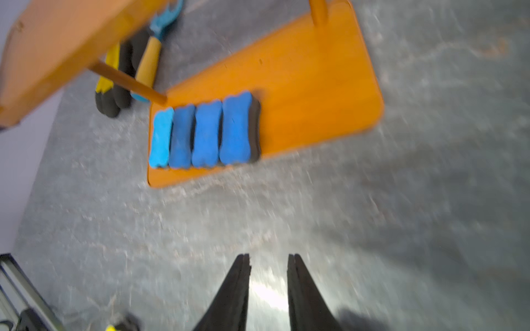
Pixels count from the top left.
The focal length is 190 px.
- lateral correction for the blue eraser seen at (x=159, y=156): left
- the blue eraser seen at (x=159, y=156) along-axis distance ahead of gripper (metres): 0.142
